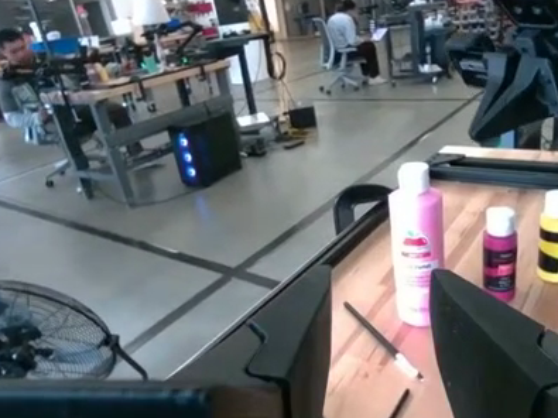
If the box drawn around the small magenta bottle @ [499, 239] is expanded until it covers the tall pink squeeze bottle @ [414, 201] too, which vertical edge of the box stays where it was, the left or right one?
Right.

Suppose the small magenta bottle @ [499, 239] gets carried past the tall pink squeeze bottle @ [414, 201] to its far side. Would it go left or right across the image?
Left.

